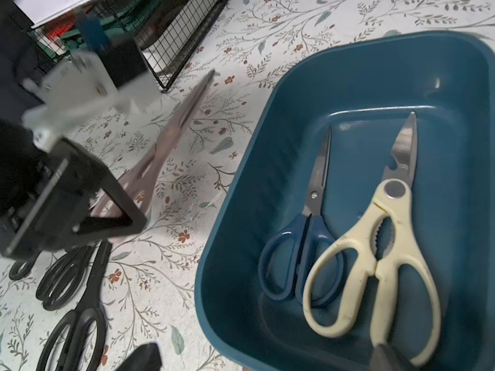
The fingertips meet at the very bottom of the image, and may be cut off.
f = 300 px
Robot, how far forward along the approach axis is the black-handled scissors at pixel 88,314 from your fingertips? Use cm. 15.9 cm
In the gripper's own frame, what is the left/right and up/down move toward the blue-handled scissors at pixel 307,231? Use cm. right: 3.0 cm; down: 5.6 cm
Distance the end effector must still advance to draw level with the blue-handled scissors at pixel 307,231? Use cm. 14.9 cm
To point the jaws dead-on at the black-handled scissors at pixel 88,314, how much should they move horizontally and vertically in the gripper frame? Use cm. left: 18.6 cm; down: 15.8 cm
